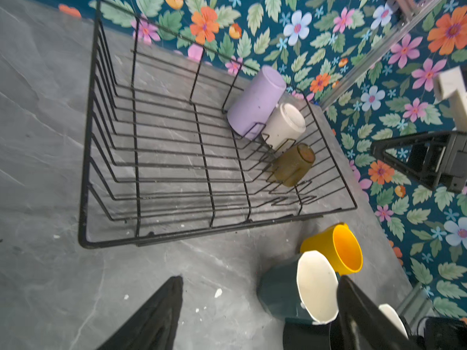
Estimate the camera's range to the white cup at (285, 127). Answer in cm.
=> 45 cm
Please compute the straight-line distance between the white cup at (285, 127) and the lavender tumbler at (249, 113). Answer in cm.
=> 9 cm
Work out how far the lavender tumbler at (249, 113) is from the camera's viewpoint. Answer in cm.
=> 42 cm
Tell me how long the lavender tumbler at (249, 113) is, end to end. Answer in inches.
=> 6 in
